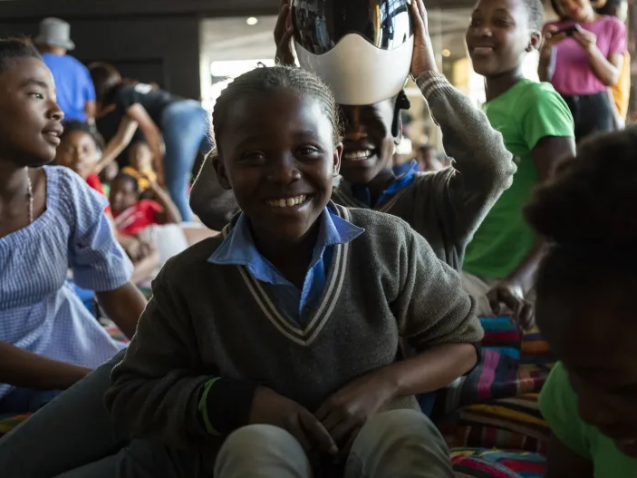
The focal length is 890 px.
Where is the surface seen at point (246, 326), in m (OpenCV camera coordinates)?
(-0.09, 0.11, 1.12)

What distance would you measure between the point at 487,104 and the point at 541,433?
2.96 feet

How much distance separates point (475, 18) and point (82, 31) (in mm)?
4882

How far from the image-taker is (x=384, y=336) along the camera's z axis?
115cm

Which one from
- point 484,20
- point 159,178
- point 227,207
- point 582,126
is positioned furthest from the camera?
point 159,178

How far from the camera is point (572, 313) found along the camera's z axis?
67 cm

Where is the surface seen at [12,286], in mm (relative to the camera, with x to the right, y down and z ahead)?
(-565, 87, 1653)

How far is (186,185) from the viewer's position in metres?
4.77

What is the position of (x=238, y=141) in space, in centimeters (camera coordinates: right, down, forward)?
(-10, -12, 113)

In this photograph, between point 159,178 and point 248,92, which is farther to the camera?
point 159,178

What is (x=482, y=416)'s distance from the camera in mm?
1476

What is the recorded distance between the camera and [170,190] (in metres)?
4.74

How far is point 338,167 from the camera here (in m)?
1.22

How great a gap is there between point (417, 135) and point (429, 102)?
5.33m

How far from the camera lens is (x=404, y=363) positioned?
44.8 inches

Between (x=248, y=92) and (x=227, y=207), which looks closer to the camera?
(x=248, y=92)

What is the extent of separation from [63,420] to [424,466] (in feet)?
1.96

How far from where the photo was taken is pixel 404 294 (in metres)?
1.15

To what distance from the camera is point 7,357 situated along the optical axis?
1.53 m

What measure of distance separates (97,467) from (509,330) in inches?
33.9

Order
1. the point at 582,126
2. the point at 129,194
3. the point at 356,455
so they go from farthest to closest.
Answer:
the point at 129,194 → the point at 582,126 → the point at 356,455

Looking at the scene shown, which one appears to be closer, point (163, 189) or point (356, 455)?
point (356, 455)

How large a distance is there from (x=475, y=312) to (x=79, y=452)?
611 millimetres
